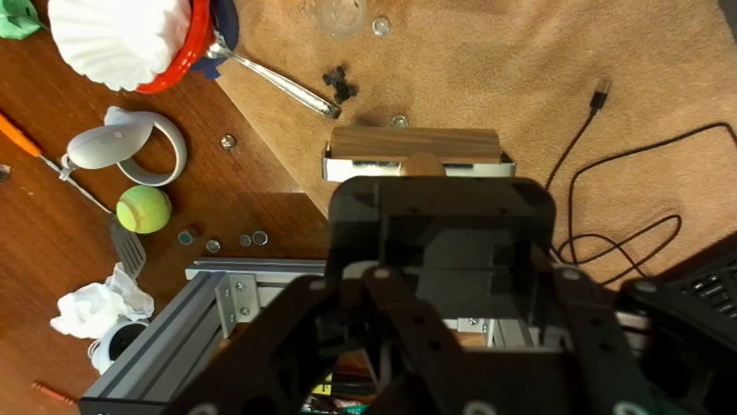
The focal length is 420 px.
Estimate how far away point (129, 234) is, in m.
0.581
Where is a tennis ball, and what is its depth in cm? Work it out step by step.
Position in the image: (144, 208)
Edges: (139, 233), (148, 187)
Span in pixels = sqrt((148 - 139)^2 + (233 - 187)^2) = 47 px
Actual span: about 6.0 cm
Distance from the camera = focal length * actual span / span in pixels = 420 * 6.0 / 47 = 53.6 cm
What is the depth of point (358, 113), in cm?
50.9
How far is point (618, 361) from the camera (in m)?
0.083
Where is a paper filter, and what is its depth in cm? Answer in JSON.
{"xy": [116, 43], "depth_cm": 43.9}
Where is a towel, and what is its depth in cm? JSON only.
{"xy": [553, 93], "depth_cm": 48.2}
